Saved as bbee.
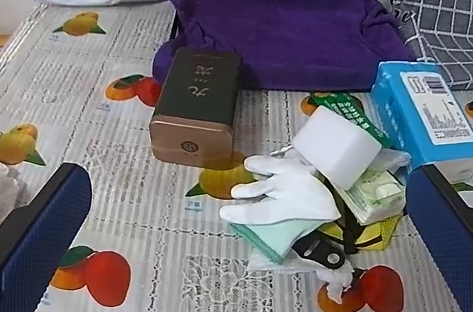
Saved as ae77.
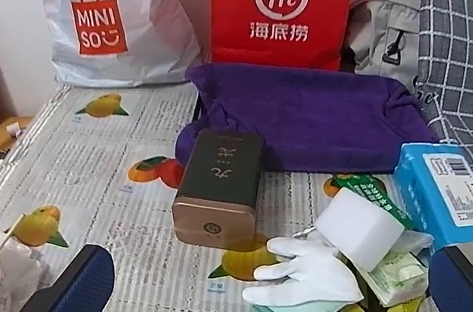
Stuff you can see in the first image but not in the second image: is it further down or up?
down
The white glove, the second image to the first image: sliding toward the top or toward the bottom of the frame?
toward the top
